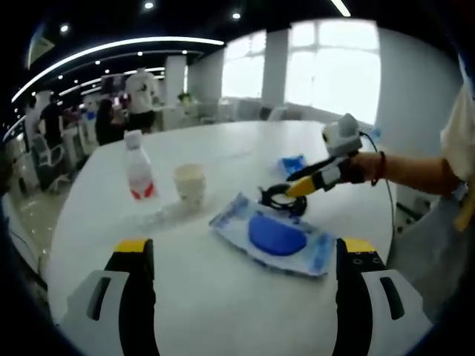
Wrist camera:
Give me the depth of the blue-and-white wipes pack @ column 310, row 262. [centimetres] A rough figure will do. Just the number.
20
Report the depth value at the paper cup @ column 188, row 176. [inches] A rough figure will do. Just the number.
12
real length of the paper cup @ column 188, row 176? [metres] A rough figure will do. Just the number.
0.09
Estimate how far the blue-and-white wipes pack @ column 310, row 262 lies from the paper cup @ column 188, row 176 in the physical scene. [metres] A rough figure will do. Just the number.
0.27
